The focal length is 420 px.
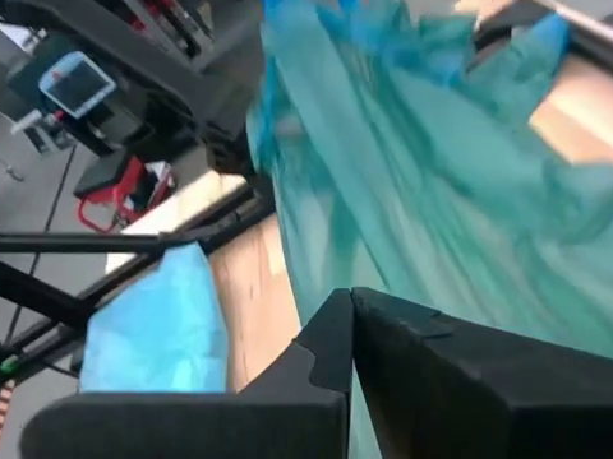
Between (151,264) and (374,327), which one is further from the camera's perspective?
(151,264)

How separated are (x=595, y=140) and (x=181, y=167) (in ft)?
7.446

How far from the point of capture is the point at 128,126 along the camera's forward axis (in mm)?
2424

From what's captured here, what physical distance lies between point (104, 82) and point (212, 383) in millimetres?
2103

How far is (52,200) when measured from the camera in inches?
125.40

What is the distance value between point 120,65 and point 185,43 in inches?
84.31

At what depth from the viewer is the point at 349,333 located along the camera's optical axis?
7.8 cm

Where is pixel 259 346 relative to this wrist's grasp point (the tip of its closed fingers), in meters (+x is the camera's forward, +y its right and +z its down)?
(0.335, -0.062, 0.106)

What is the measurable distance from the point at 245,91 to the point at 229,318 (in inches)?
10.43

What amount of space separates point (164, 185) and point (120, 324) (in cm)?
183.9

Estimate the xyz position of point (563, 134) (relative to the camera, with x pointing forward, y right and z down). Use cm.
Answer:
(39.0, 24.6, -9.1)

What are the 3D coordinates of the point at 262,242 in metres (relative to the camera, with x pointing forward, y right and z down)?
(0.534, -0.057, 0.017)

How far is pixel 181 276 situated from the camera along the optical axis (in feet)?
1.576

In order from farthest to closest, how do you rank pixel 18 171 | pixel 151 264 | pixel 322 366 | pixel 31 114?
pixel 18 171
pixel 31 114
pixel 151 264
pixel 322 366

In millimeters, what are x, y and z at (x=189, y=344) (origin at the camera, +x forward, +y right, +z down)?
(437, -123, 122)

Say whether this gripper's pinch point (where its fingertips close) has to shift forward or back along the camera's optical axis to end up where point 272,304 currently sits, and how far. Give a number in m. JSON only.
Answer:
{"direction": "forward", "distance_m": 0.357}

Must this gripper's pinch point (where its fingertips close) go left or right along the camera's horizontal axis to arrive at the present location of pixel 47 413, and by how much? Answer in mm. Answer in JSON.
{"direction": "left", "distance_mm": 34}

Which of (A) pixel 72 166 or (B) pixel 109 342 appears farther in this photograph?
(A) pixel 72 166

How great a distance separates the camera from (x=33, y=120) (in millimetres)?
2363

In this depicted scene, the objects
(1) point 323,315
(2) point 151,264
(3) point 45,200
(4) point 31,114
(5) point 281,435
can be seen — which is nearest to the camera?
(5) point 281,435

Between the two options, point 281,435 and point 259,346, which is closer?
point 281,435

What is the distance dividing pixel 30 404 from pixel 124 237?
1.946m

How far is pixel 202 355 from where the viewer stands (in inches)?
16.75

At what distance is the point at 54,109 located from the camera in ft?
7.163

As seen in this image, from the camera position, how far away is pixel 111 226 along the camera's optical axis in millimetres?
2235

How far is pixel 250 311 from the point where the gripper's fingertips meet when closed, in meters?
0.385

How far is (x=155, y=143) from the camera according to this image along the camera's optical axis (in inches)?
97.18
